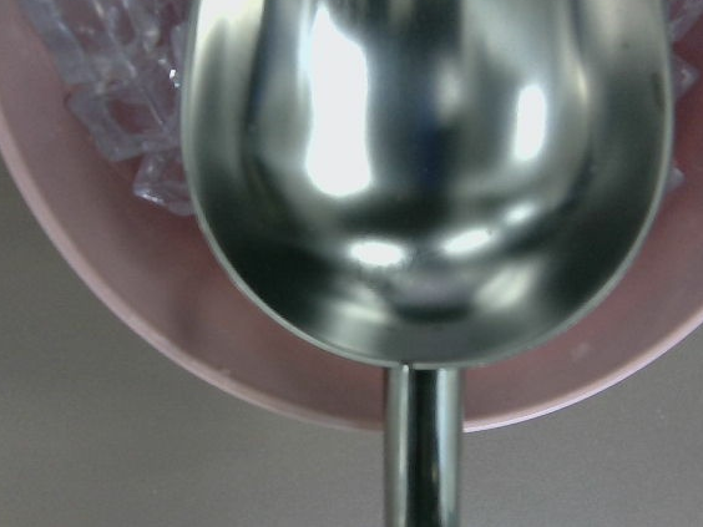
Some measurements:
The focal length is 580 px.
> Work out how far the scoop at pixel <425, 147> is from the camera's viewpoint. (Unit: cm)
That's 11.2 centimeters.
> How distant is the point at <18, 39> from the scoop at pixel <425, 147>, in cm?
The distance is about 10.0 centimeters.
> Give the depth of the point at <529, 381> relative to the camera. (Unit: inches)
It's 6.6 inches away.
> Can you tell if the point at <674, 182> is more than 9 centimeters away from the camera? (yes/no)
yes
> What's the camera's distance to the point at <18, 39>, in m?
The depth is 0.136 meters.
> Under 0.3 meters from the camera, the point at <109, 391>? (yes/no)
yes
